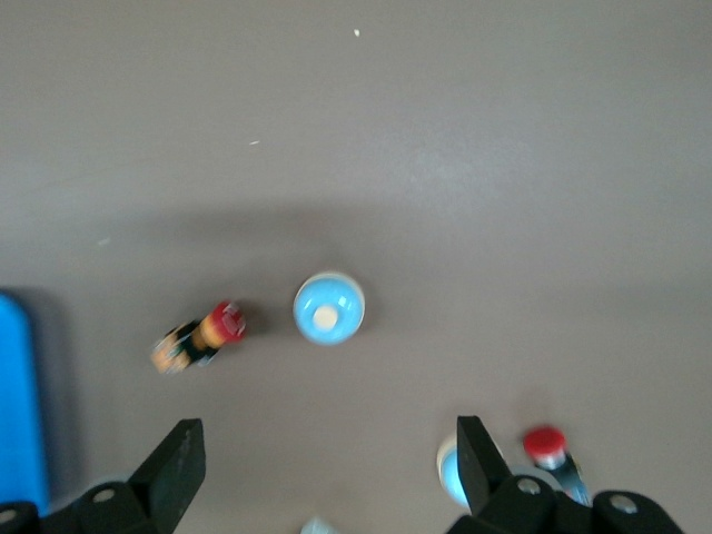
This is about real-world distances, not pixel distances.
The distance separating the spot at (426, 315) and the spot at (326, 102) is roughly 21.1cm.
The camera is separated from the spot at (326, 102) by 37.2cm.
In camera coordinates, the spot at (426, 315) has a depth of 40.2cm.
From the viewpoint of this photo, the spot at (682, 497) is 42.7cm away.
